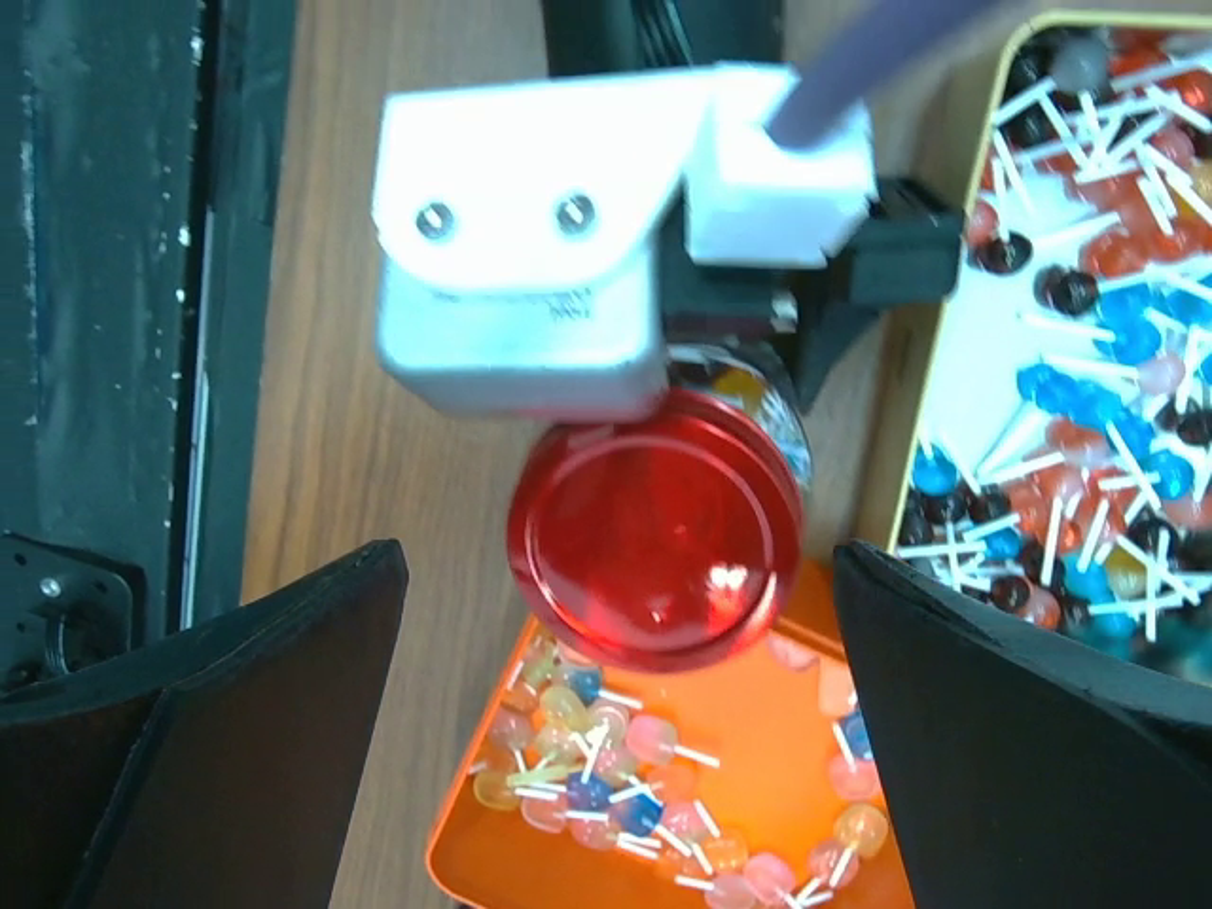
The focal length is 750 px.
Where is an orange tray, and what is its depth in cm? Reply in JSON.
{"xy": [756, 760], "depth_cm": 32.8}
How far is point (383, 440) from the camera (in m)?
0.30
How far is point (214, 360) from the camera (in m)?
0.31
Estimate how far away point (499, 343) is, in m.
0.10
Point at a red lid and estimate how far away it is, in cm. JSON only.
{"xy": [654, 544], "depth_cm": 15.1}
